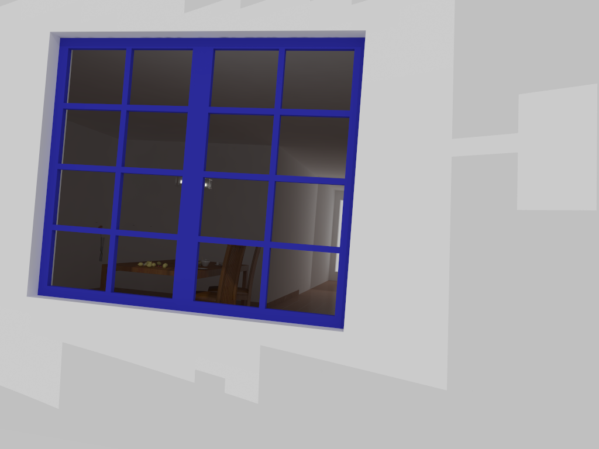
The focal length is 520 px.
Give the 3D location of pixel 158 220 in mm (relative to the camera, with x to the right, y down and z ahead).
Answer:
(-2246, -60, 8246)

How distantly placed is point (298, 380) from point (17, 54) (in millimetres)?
2302

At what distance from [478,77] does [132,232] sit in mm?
1883

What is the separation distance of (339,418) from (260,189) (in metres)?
5.76

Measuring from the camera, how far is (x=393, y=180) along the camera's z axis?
94.9 inches

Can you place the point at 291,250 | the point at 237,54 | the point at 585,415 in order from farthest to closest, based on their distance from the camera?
the point at 291,250 → the point at 237,54 → the point at 585,415

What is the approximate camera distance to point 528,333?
227 cm

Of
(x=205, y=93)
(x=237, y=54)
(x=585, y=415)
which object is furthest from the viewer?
(x=237, y=54)

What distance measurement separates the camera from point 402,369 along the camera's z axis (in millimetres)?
2371

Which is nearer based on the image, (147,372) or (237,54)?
(147,372)

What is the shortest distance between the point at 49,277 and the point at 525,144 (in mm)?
2523

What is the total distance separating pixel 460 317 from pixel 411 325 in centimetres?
22

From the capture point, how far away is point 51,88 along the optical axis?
2.85 m

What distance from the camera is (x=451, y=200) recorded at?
7.74 feet

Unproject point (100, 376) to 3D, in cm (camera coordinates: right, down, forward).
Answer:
(-102, 78, 267)

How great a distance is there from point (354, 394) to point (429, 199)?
97 cm

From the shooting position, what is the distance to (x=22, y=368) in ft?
9.04

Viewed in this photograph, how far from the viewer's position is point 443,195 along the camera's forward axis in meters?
2.36

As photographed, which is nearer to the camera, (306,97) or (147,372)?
(147,372)

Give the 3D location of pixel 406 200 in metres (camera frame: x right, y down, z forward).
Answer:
(0.49, -0.11, 2.40)

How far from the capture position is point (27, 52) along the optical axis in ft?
9.26

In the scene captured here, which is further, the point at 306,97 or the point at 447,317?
the point at 306,97

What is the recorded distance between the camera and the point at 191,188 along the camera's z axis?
270 centimetres
